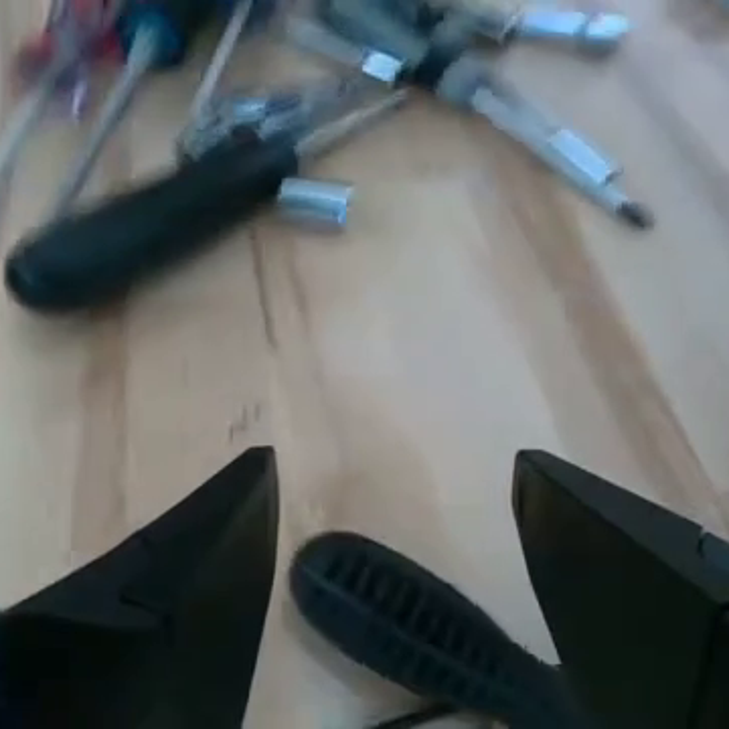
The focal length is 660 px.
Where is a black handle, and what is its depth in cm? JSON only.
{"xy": [75, 264], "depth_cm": 19.8}
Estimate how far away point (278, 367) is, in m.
0.215
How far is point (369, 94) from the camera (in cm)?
30.5
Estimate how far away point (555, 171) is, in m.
0.292
